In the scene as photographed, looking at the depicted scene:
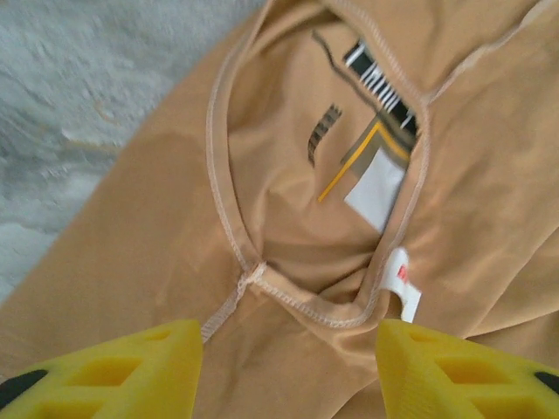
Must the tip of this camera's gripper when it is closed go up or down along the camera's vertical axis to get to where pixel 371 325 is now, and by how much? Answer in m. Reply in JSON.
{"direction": "down", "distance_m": 0.023}

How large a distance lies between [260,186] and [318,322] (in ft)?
0.26

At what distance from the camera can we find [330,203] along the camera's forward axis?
0.666 feet

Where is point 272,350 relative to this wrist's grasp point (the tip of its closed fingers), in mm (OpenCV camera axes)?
(-8, 45, 102)

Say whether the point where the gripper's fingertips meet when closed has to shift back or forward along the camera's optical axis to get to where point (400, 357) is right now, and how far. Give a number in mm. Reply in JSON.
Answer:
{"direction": "back", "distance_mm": 17}

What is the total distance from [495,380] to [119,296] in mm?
172

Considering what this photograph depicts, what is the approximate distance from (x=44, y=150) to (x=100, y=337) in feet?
0.33

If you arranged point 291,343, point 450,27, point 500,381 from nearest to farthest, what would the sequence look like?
point 500,381 < point 291,343 < point 450,27

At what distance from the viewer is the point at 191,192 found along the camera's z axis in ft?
0.61

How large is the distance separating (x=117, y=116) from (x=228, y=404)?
16.8 centimetres

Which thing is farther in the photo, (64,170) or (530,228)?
(530,228)

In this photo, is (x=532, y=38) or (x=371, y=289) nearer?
(x=371, y=289)

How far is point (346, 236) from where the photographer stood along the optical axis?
0.20 metres

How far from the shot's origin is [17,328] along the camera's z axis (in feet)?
0.56

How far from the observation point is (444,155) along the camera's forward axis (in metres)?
0.21

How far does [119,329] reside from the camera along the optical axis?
17.9 cm

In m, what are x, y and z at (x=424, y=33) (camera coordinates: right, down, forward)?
(0.090, -0.113, 0.217)

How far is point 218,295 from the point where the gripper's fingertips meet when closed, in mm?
104

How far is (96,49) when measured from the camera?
17.9 centimetres

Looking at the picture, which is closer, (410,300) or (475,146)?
(410,300)

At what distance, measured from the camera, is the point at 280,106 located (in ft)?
0.65

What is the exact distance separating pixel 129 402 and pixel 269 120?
0.17 metres

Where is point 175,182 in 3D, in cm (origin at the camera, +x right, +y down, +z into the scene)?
(-5.9, -1.5, 18.6)

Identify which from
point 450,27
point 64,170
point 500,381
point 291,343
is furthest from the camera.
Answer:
point 450,27

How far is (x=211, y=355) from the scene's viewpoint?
188 mm

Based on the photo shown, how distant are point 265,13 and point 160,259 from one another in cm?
14.9

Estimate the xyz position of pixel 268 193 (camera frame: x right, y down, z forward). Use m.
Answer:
(-0.009, -0.010, 0.196)
